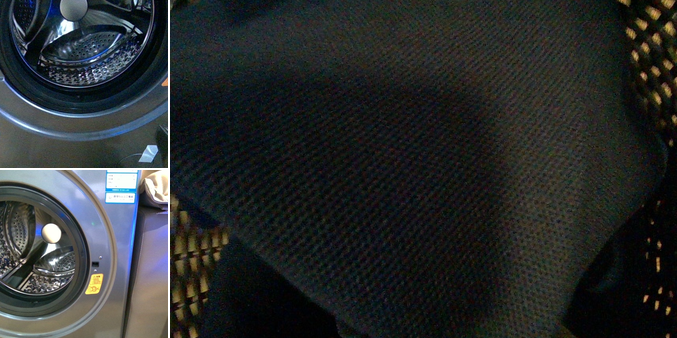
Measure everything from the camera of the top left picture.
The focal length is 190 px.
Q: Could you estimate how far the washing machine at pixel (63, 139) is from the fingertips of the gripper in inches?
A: 16.6 inches.
